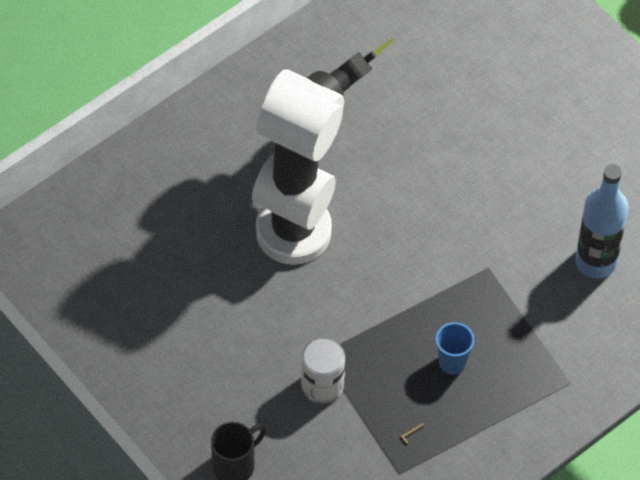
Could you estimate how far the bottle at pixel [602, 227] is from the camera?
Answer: 500cm
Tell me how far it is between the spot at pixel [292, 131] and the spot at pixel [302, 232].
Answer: 32cm
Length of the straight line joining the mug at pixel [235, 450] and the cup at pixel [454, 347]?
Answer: 43cm
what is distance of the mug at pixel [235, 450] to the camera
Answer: 497cm
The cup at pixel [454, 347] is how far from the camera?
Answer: 506cm
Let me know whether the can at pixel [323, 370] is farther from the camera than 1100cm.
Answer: Nope
